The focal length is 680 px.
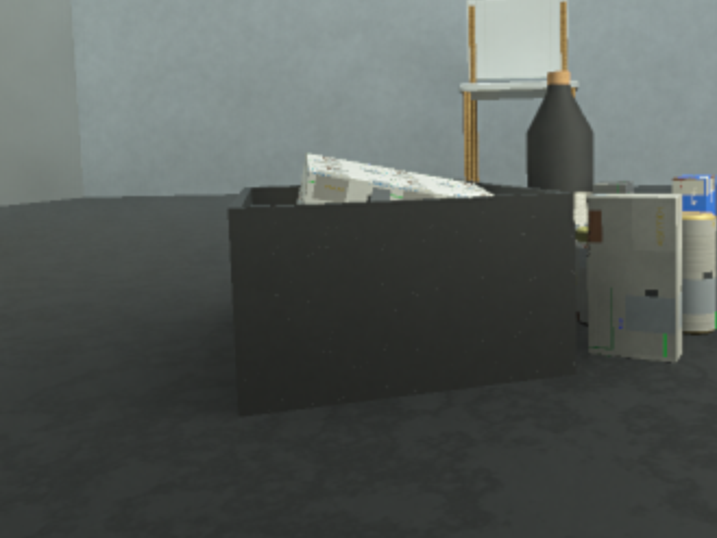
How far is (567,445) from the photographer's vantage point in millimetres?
477

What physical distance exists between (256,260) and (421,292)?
0.460 feet

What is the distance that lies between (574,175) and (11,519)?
648 mm

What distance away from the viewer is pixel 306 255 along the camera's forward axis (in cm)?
57.1

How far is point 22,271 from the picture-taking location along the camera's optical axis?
4.773ft

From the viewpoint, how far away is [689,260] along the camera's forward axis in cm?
70.0

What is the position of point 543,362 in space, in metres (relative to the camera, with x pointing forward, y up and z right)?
(0.614, -0.086, 0.170)

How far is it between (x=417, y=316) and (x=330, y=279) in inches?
3.23

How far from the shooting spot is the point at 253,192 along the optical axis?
3.089 feet

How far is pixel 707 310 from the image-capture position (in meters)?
0.70

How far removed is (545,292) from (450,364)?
10.8cm

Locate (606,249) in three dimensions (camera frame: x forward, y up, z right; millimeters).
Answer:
(648, 19, 247)

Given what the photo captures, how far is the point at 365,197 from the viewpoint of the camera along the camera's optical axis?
0.67m

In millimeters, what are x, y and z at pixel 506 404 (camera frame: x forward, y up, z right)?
(563, -112, 124)

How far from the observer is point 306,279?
1.883 ft

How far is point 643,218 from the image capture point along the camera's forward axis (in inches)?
24.48
